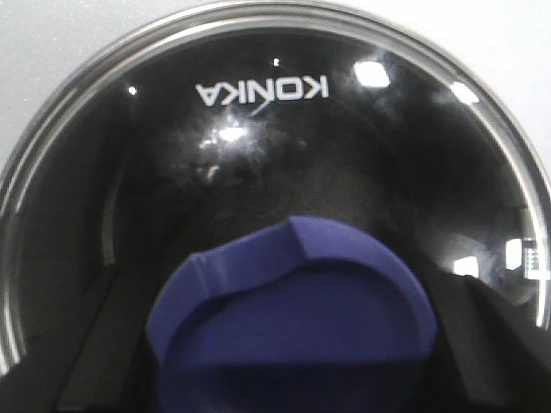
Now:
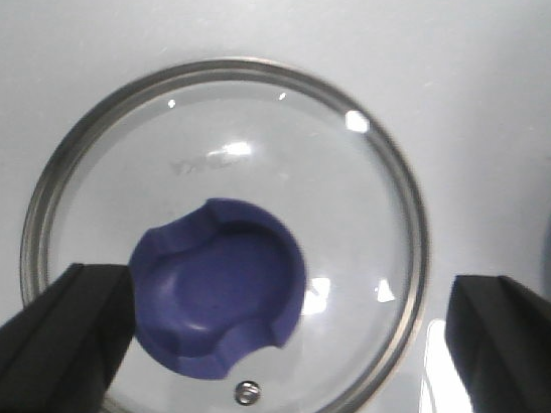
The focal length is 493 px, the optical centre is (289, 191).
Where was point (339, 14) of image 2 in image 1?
out of view
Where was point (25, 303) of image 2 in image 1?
out of view
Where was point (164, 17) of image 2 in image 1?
out of view
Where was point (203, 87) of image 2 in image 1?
out of view
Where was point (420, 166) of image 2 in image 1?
out of view
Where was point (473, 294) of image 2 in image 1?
on the gripper
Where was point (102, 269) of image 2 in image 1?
on the gripper
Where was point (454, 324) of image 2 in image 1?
on the gripper
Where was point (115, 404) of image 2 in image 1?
out of view
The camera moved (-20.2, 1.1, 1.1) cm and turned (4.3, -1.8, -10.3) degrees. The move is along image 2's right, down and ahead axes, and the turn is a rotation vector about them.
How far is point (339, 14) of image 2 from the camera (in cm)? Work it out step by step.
Match in image 1: out of view, so can't triangulate
Depth ≈ 21.3 cm
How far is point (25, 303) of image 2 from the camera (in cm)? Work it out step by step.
Match in image 1: out of view, so can't triangulate
Depth ≈ 21.5 cm
